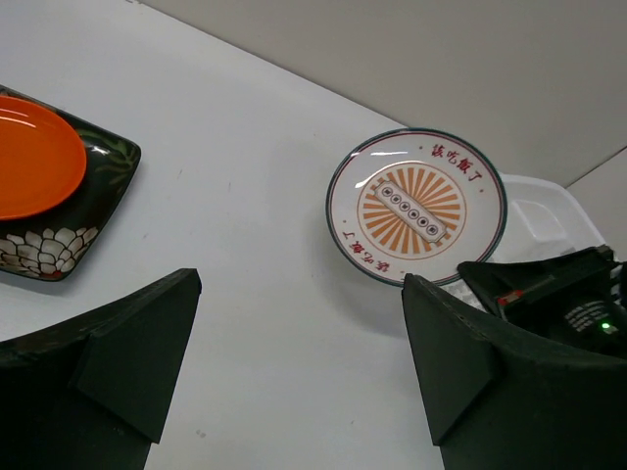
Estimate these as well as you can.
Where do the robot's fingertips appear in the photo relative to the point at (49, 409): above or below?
above

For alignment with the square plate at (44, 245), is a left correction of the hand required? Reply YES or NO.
YES

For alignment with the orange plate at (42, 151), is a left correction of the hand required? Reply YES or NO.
YES

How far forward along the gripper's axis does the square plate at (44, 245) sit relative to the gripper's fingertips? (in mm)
139 mm

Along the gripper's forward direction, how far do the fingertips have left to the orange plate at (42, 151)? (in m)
0.237 m

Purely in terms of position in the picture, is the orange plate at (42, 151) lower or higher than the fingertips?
higher

